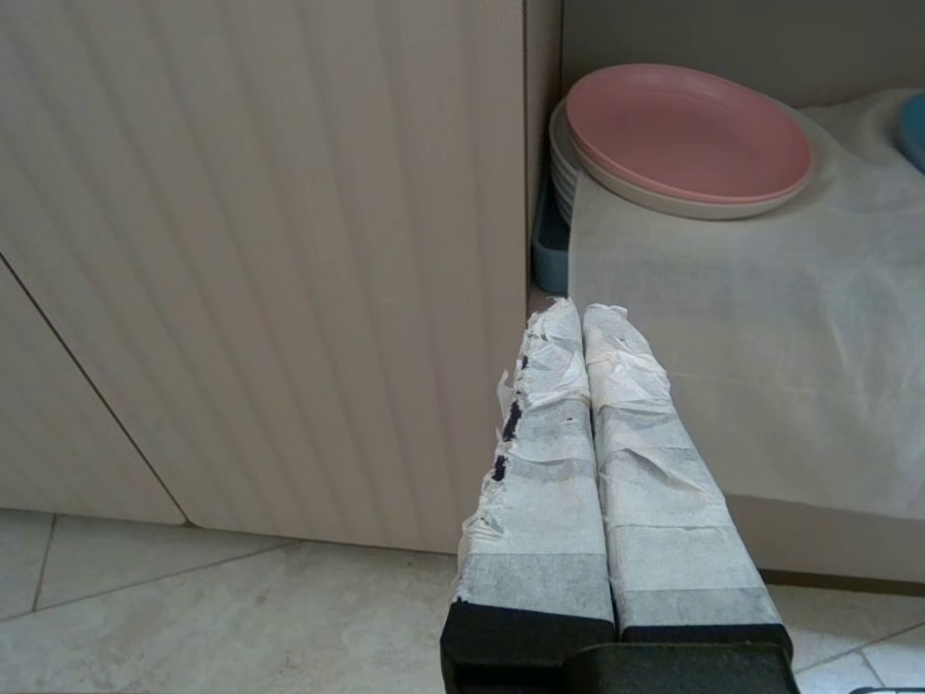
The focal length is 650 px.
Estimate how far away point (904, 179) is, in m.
0.504
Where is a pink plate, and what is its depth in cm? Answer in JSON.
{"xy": [687, 132], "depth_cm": 55.0}
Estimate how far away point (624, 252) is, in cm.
47.3
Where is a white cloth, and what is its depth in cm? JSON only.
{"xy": [907, 341], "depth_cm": 47.3}
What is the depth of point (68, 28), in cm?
35.7
